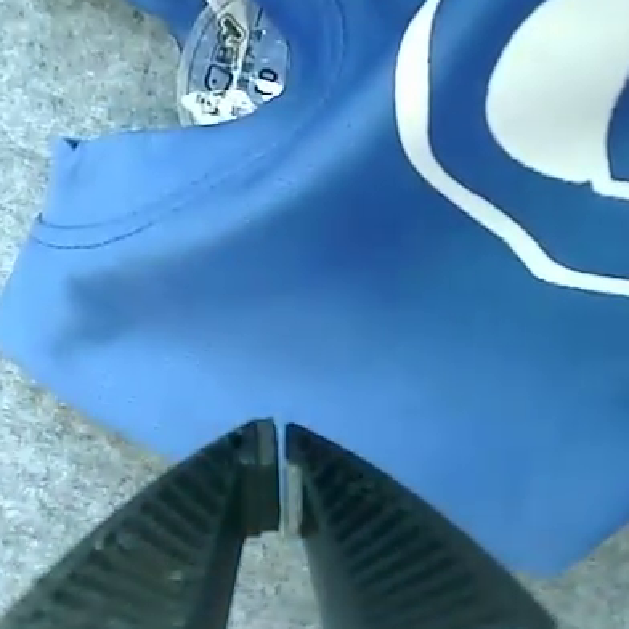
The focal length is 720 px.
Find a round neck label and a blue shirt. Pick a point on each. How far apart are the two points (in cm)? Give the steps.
Round neck label: at (233, 66), depth ≈ 16.0 cm
Blue shirt: at (511, 251), depth ≈ 14.2 cm
Offset across the image ≈ 7.1 cm
Depth offset = 16.0 - 14.2 = 1.8 cm
Total distance = √(offset across the image² + depth offset²) = √(7.1² + 1.8²) = 7.3 cm
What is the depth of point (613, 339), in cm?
14.6
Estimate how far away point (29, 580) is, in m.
0.230
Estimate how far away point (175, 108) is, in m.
0.184
